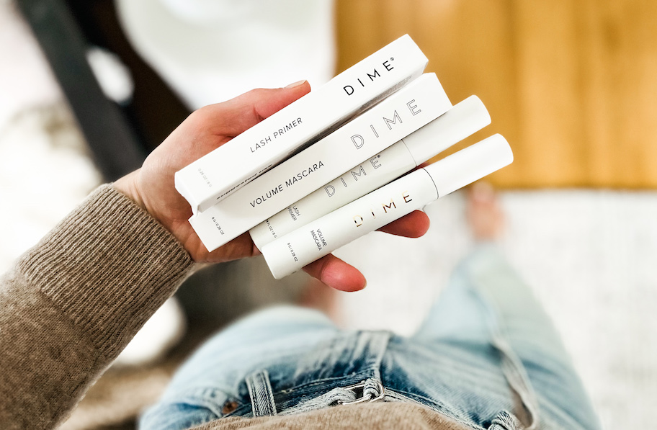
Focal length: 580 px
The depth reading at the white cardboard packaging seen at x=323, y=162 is 26.5 centimeters.
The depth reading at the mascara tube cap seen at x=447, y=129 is 26.6 centimeters.
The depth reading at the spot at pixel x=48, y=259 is 26.9 centimeters.
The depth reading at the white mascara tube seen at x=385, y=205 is 26.7 centimeters.
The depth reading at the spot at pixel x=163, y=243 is 28.7 centimeters.
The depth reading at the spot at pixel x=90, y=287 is 27.3 centimeters.
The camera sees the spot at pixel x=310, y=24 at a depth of 37.8 centimeters.
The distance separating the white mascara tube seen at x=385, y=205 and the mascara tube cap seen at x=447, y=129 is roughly 4.5 centimeters.
